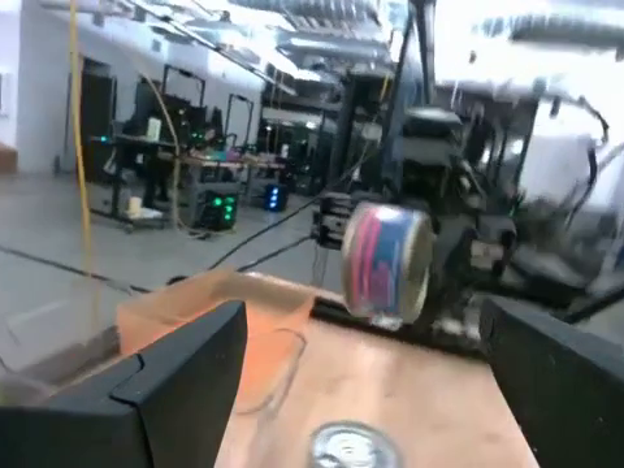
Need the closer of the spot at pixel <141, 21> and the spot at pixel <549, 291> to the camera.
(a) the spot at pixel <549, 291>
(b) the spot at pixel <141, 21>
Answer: a
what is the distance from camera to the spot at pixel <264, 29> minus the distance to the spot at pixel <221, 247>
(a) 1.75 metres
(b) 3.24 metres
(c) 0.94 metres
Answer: c
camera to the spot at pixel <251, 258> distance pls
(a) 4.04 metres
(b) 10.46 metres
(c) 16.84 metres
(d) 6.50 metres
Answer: a
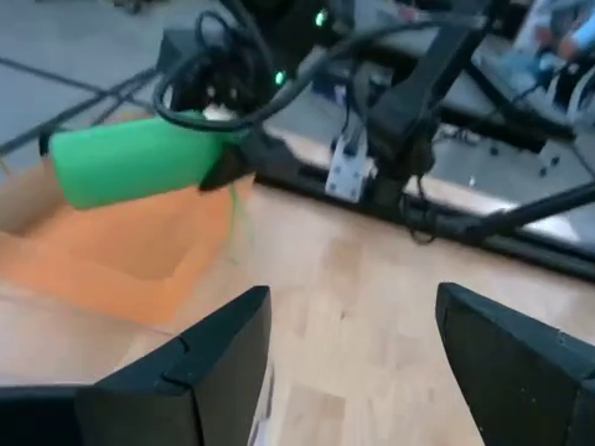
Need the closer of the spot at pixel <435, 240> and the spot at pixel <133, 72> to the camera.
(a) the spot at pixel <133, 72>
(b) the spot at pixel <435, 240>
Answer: b
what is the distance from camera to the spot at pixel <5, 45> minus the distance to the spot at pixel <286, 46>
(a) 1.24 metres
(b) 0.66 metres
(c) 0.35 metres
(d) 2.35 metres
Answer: d
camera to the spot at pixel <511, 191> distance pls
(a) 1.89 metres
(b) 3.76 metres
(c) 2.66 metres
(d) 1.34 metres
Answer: c
